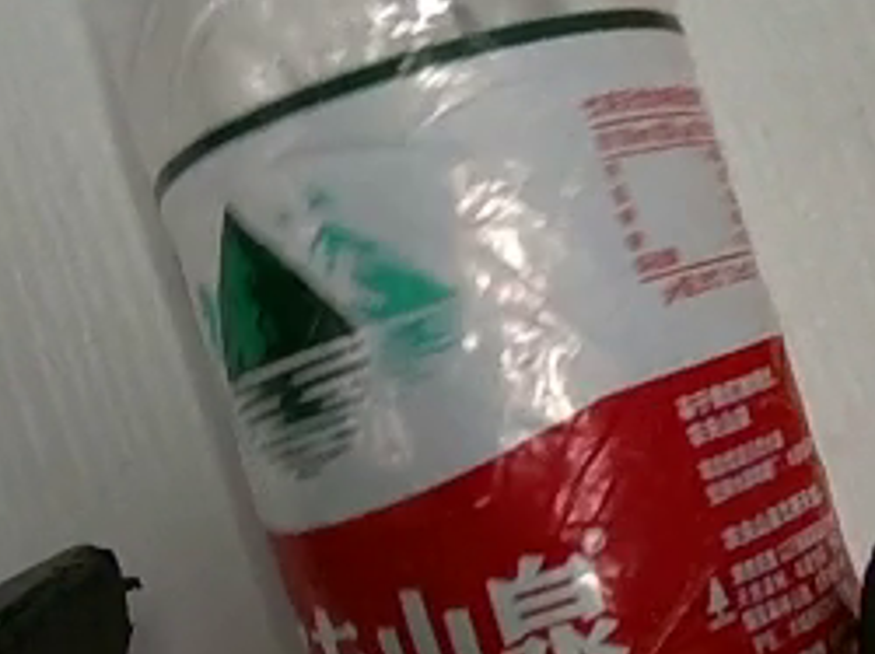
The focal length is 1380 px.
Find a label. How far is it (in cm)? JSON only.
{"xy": [470, 267], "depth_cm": 13.0}
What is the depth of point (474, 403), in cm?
13.1
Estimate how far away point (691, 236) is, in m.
0.14
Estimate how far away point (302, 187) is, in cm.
13.2
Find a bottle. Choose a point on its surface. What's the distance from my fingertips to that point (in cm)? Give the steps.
Where the fingertips would meet: at (488, 582), depth ≈ 14.9 cm
Bottle: at (411, 110), depth ≈ 13.0 cm
Ahead = object depth - fingertip depth = 13.0 - 14.9 = -1.9 cm
Right of the fingertips ≈ -0.7 cm
Down from the fingertips ≈ -4.7 cm
Distance = sqrt(ahead^2 + right^2 + down^2) = sqrt((-1.9)^2 + (-0.7)^2 + (-4.7)^2) = 5.1 cm
